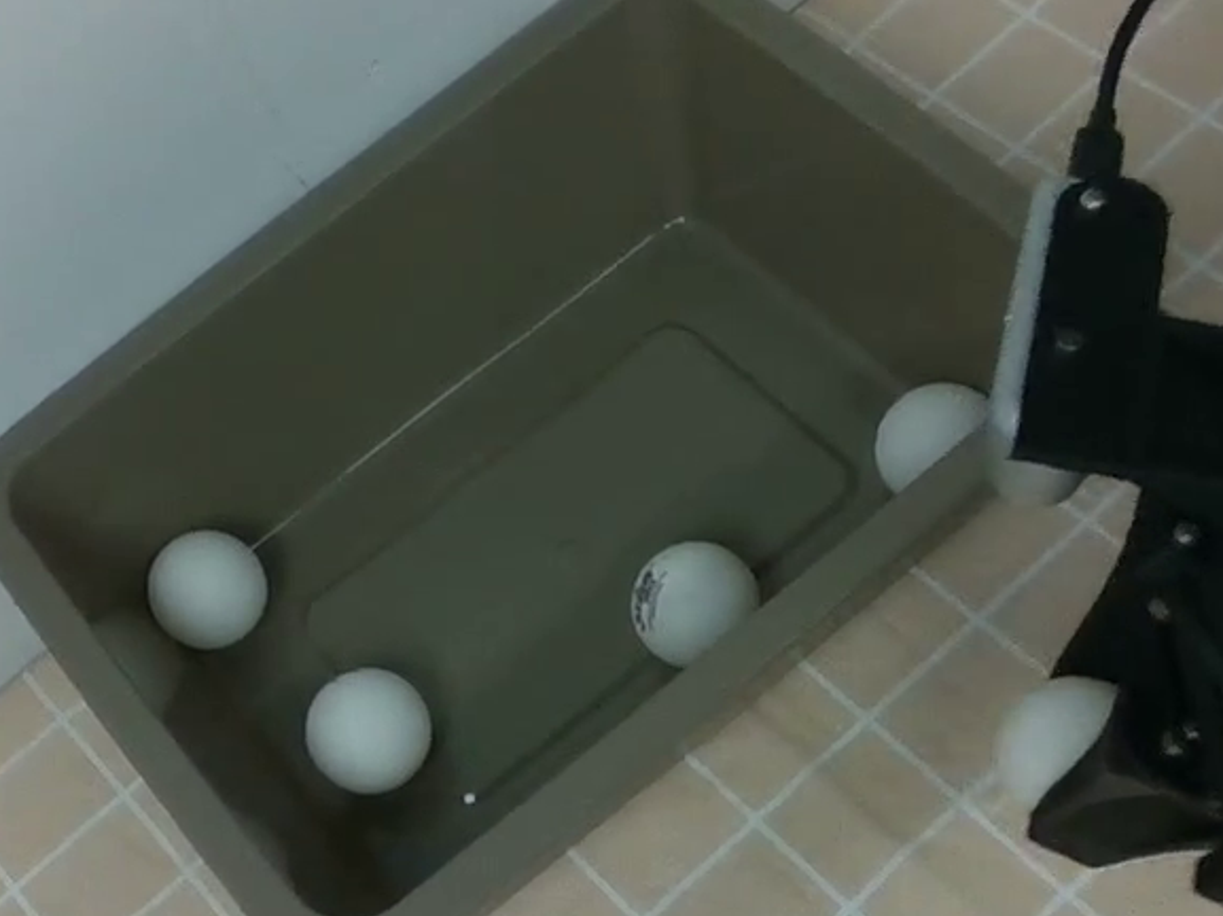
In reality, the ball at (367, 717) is 3.9 centimeters wide.
